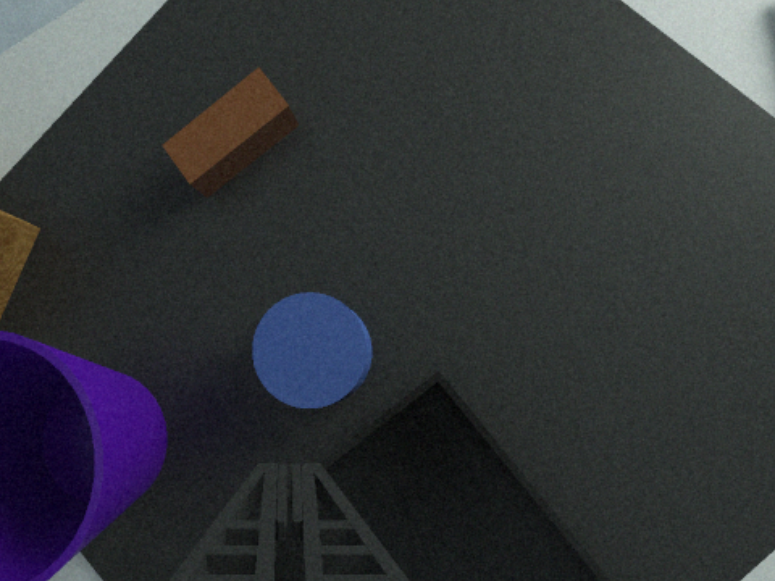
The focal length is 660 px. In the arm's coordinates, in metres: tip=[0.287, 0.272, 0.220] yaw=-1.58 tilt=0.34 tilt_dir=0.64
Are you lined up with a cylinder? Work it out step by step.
Cylinder: at (310, 351)
Going straight down, the gripper lands at: (352, 428)
Gap right in the picture ≈ -0.013 m
Gap up in the picture ≈ 0.032 m
Picture right, in the arm's axes = (cos(yaw), sin(yaw)) = (cos(-1.58), sin(-1.58)) = (-0.009, -1.000)
Picture up, in the arm's axes = (-sin(yaw), cos(yaw)) = (1.000, -0.009)
Move = gap right × picture right + gap up × picture up = -0.013 × (-0.009, -1.000) + 0.032 × (1.000, -0.009) = (0.032, 0.013) m
Target = tip + move = (0.287, 0.272) + (0.032, 0.013) = (0.319, 0.285) m
Length of the move = √(0.032² + 0.013²) = 0.035 m
Lined up (within 0.02 m)? 0.035 ≥ 0.02, so no
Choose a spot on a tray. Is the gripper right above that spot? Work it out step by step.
Tray: at (475, 557)
Going straight down, the gripper lands at: (352, 428)
Gap right in the picture ≈ 0.048 m
Gap up in the picture ≈ -0.049 m
Picture right, in the arm's axes = (cos(yaw), sin(yaw)) = (cos(-1.58), sin(-1.58)) = (-0.009, -1.000)
Picture up, in the arm's axes = (-sin(yaw), cos(yaw)) = (1.000, -0.009)
Move = gap right × picture right + gap up × picture up = 0.048 × (-0.009, -1.000) + (-0.049) × (1.000, -0.009) = (-0.049, -0.048) m
Target = tip + move = (0.287, 0.272) + (-0.049, -0.048) = (0.238, 0.224) m
Length of the move = √((-0.049)² + (-0.048)²) = 0.069 m
Lined up (within 0.02 m)? 0.069 ≥ 0.02, so no
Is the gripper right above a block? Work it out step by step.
Block: at (231, 133)
Going straight down, the gripper lands at: (352, 428)
Gap right in the picture ≈ -0.047 m
Gap up in the picture ≈ 0.123 m
Picture right, in the arm's axes = (cos(yaw), sin(yaw)) = (cos(-1.58), sin(-1.58)) = (-0.009, -1.000)
Picture up, in the arm's axes = (-sin(yaw), cos(yaw)) = (1.000, -0.009)
Move = gap right × picture right + gap up × picture up = -0.047 × (-0.009, -1.000) + 0.123 × (1.000, -0.009) = (0.123, 0.046) m
Target = tip + move = (0.287, 0.272) + (0.123, 0.046) = (0.410, 0.318) m
Length of the move = √(0.123² + 0.046²) = 0.131 m
Lined up (within 0.02 m)? 0.131 ≥ 0.02, so no
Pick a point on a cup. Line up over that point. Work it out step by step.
Cup: at (5, 462)
Going straight down, the gripper lands at: (352, 428)
Gap right in the picture ≈ -0.143 m
Gap up in the picture ≈ -0.015 m
Picture right, in the arm's axes = (cos(yaw), sin(yaw)) = (cos(-1.58), sin(-1.58)) = (-0.009, -1.000)
Picture up, in the arm's axes = (-sin(yaw), cos(yaw)) = (1.000, -0.009)
Move = gap right × picture right + gap up × picture up = -0.143 × (-0.009, -1.000) + (-0.015) × (1.000, -0.009) = (-0.014, 0.143) m
Target = tip + move = (0.287, 0.272) + (-0.014, 0.143) = (0.273, 0.415) m
Length of the move = √((-0.014)² + 0.143²) = 0.144 m
Already lined up (within 0.02 m)? 0.144 ≥ 0.02, so no
